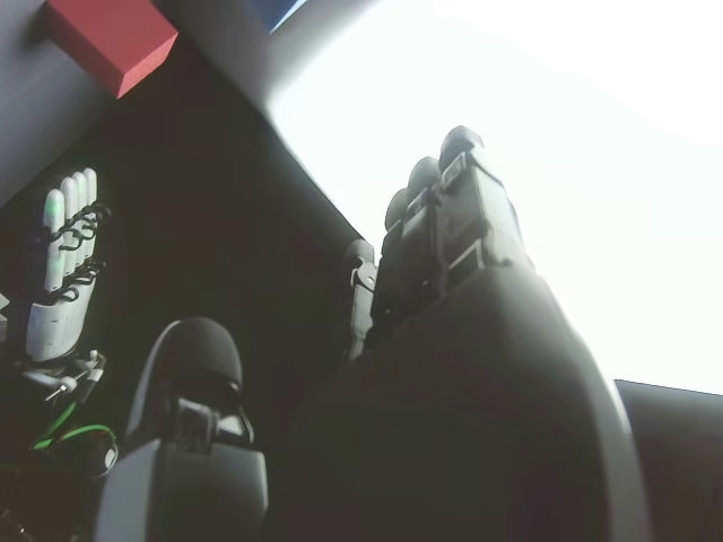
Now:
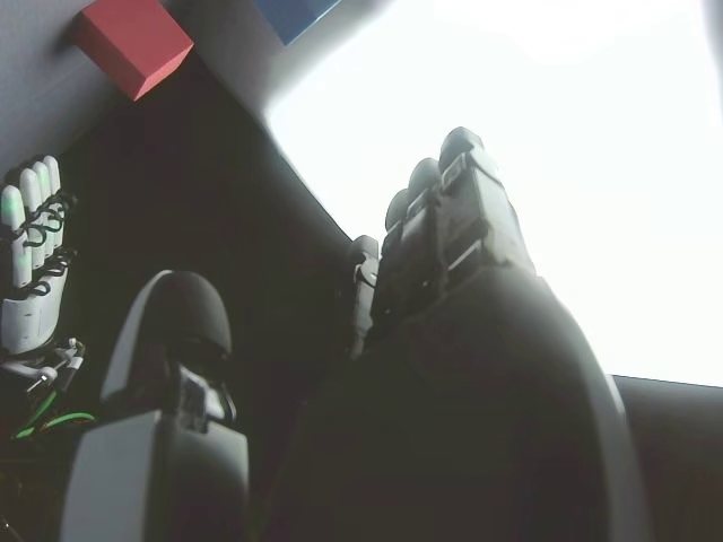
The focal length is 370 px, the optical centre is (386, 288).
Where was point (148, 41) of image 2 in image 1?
[126, 32]
